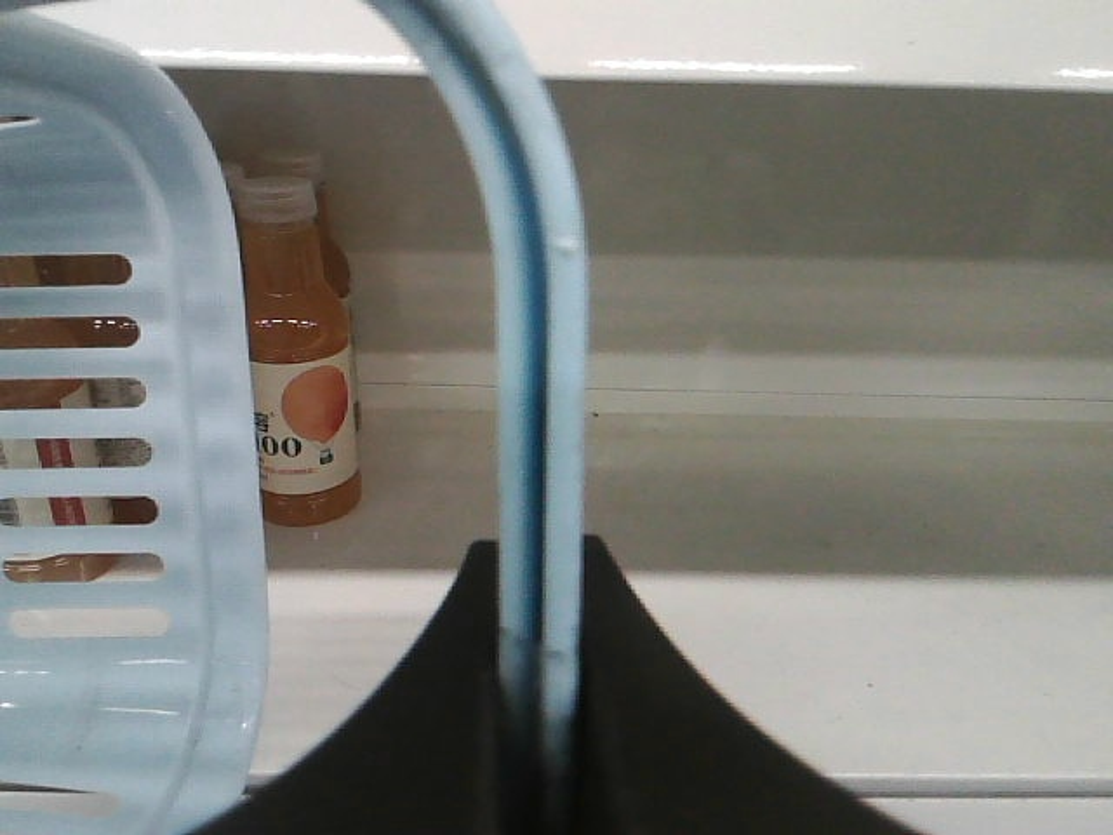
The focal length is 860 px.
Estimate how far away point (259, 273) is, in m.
0.474
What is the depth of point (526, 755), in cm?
8.5
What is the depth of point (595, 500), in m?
0.555
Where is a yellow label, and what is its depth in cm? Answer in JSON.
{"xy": [303, 399], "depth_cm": 48.7}
